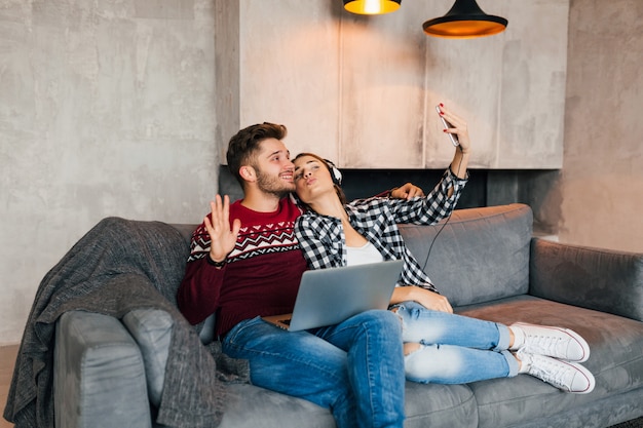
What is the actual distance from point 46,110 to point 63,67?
0.25m

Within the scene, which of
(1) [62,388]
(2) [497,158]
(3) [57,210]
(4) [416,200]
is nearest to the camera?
(1) [62,388]

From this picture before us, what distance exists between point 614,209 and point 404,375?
2769mm

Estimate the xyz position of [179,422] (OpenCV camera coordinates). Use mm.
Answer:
(-350, 514, 1507)

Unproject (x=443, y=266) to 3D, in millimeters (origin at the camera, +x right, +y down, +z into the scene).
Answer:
(524, 225, 2631)

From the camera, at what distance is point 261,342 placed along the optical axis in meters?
1.85

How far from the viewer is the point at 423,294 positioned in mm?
2211

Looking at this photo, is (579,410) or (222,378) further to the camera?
(579,410)

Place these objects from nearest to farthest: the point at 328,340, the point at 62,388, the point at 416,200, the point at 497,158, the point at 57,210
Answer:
the point at 62,388
the point at 328,340
the point at 416,200
the point at 57,210
the point at 497,158

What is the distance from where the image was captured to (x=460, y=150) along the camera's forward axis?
7.82ft

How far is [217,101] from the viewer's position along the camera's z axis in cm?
362

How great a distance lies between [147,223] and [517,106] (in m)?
2.80

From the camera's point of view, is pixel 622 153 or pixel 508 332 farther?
pixel 622 153

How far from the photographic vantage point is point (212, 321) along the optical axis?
6.98 feet

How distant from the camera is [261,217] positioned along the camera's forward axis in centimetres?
220

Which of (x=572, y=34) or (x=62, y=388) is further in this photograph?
(x=572, y=34)

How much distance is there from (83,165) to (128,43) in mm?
728

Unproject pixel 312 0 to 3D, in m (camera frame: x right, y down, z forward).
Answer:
(-0.05, -1.18, 3.39)

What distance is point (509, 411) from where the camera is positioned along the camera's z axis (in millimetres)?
1957

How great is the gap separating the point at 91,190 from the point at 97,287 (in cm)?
170

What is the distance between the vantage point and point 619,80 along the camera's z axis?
3.79 metres

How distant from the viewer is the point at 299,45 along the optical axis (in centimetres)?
338

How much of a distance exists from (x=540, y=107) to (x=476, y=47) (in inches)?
24.9
